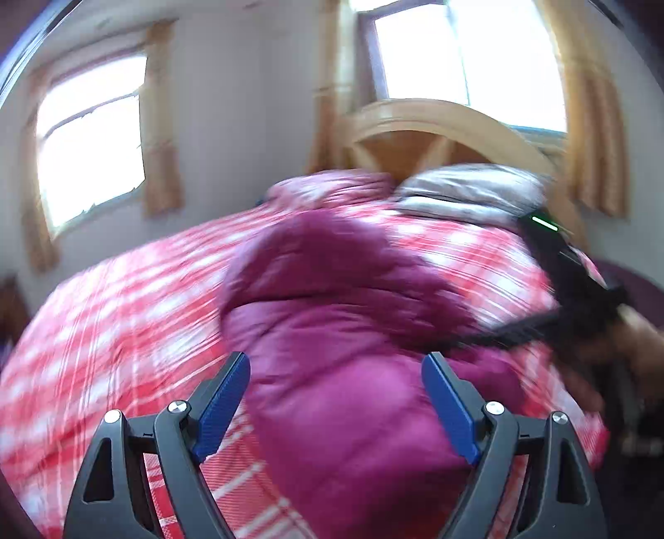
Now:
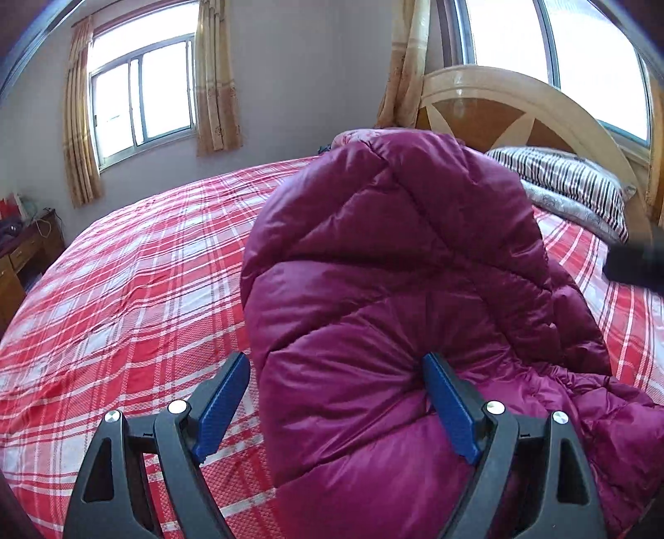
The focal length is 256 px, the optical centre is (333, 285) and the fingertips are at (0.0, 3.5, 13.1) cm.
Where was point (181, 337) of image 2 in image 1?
[174, 375]
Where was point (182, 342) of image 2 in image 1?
[175, 378]
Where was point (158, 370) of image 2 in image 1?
[161, 402]
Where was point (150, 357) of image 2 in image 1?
[152, 393]
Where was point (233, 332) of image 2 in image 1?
[215, 364]
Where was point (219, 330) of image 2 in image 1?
[204, 365]
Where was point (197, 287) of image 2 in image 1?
[178, 337]
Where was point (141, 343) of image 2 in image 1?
[141, 386]
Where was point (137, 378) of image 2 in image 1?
[144, 411]
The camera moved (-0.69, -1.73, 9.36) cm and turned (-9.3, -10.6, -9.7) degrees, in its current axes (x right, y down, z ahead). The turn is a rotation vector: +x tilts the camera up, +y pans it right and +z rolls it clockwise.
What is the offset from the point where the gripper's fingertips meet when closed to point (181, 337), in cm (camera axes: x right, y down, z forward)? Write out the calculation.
In image 1: (174, 375)
Lens distortion: too large to triangulate
Depth ≈ 23.6 cm
Right of the camera ≈ -16.4 cm
Down from the camera ≈ 5.6 cm
Offset = (right, down, depth) − fingertips = (-16.4, 5.6, 23.6) − (0.0, 3.5, 13.1) = (-16.4, 2.1, 10.5) cm
Is that point where the fingertips would close? no
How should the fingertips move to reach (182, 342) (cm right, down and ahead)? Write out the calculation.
In image 1: (175, 378)
Lens distortion: too large to triangulate
Depth ≈ 23.0 cm
Right of the camera ≈ -15.9 cm
Down from the camera ≈ 6.0 cm
Offset = (right, down, depth) − fingertips = (-15.9, 6.0, 23.0) − (0.0, 3.5, 13.1) = (-15.9, 2.5, 9.9) cm
Is that point where the fingertips would close? no
